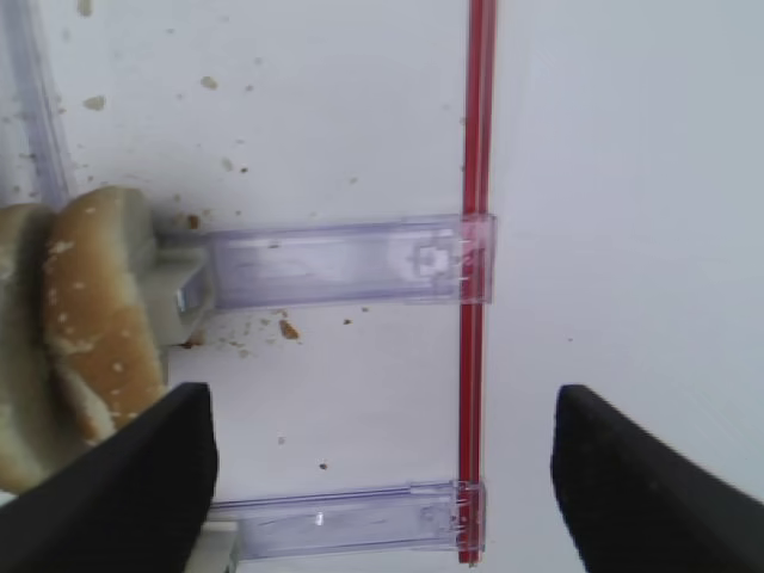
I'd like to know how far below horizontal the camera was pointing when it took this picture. 67 deg
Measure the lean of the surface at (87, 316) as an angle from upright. 74 deg
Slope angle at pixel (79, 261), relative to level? 36 deg
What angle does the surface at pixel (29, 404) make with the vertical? 0 deg
